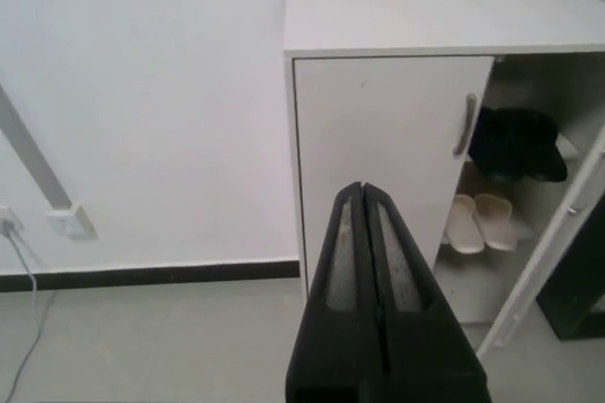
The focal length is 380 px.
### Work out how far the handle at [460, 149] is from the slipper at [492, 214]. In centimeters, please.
approximately 34.5 centimeters

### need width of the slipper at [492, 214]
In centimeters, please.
approximately 7.7 centimeters

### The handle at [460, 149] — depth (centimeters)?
approximately 53.3 centimeters

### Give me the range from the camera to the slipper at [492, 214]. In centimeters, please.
approximately 81.9 centimeters

